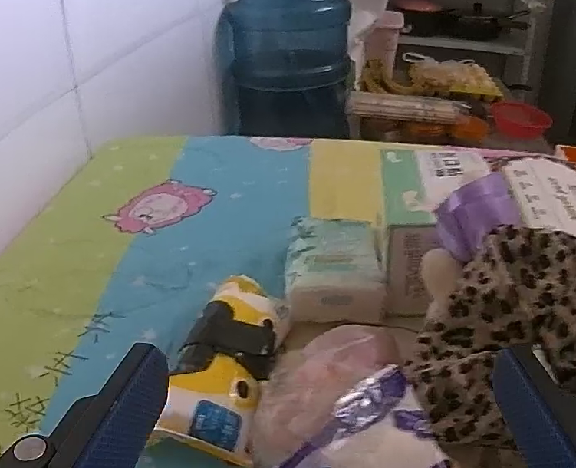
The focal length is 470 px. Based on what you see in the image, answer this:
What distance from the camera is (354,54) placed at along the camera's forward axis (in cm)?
129.6

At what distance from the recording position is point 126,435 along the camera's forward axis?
0.293 feet

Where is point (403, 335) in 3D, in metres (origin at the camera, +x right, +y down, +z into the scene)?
(0.063, 0.056, 0.252)

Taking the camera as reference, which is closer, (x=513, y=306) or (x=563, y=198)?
(x=513, y=306)

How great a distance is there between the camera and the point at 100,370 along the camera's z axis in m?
0.244

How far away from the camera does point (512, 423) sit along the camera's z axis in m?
0.095

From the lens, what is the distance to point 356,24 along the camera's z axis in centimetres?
126.1

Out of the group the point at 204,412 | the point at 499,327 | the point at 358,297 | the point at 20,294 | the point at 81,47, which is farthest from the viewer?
the point at 81,47

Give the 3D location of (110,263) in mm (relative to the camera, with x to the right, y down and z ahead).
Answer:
(-128, 22, 324)

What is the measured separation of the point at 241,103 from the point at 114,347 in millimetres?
857

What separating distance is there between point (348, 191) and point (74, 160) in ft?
0.979

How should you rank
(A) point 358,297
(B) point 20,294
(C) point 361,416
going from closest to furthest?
(C) point 361,416
(A) point 358,297
(B) point 20,294

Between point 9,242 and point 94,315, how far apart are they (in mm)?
160

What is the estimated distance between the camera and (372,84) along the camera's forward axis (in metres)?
1.325

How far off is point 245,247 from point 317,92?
29.13 inches

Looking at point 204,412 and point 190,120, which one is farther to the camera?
point 190,120

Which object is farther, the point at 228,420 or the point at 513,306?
the point at 228,420

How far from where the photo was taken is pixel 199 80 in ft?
2.757

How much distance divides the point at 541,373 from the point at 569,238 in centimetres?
9.1

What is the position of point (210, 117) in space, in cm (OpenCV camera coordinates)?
(-15.7, -23.0, 92.0)

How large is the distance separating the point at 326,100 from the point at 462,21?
3.866 ft

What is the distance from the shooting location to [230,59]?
99.0cm

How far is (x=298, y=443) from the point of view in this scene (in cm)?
15.4
